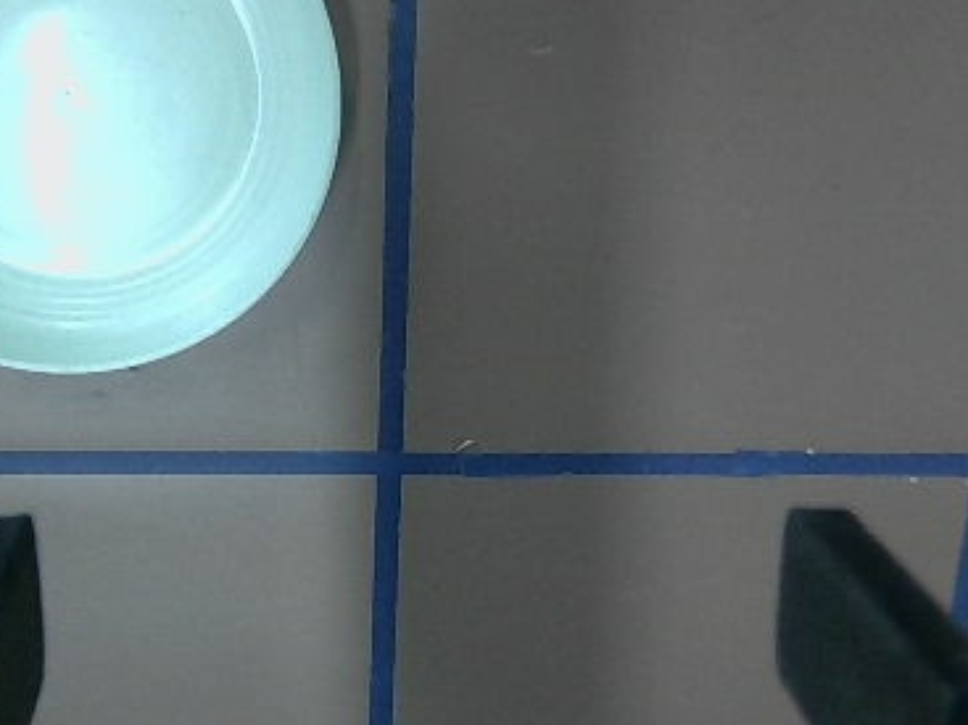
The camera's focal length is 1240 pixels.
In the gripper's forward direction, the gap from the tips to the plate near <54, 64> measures 294 millimeters.
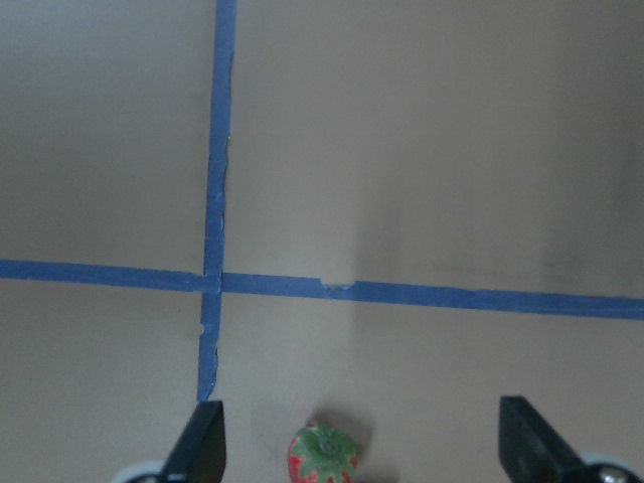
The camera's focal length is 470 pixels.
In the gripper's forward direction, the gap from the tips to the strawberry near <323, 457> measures 39 millimeters.
